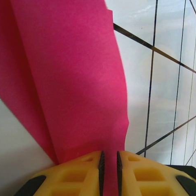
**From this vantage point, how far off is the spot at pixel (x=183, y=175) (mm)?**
~63 mm.

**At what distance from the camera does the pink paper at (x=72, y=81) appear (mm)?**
~79 mm.

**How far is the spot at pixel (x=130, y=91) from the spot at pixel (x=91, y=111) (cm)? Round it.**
~5 cm.

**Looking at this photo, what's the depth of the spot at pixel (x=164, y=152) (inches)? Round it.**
~8 in.

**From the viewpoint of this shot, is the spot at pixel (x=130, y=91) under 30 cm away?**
Yes.

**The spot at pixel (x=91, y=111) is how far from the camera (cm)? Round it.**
~9 cm.

